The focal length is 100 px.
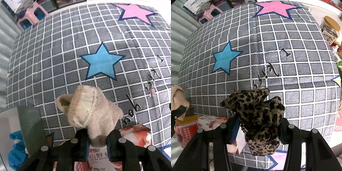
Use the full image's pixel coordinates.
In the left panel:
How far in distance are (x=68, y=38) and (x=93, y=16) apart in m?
0.151

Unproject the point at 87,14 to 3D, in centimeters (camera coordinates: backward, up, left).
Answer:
(-34.8, 31.1, 0.4)

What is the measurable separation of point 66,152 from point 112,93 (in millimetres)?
221

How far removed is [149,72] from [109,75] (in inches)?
5.01

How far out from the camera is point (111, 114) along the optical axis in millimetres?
92

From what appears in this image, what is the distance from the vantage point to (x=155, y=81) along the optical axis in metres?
0.241

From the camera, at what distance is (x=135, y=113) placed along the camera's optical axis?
0.234 meters

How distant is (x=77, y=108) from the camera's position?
83mm

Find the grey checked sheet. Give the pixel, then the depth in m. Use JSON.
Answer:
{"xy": [68, 56], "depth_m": 0.314}

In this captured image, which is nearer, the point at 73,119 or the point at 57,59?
the point at 73,119

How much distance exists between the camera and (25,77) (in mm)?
335

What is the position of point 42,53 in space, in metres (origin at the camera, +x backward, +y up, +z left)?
(-0.341, 0.127, 0.167)

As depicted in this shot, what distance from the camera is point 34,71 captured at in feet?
1.083

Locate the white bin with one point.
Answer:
(1, 132)

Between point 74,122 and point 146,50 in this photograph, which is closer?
point 74,122

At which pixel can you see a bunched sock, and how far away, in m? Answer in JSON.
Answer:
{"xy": [90, 111], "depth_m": 0.083}

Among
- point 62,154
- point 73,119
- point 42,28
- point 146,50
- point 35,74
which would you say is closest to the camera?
point 62,154

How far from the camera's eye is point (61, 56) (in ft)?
1.049

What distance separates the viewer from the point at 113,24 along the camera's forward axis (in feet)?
1.031

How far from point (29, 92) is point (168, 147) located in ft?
1.696
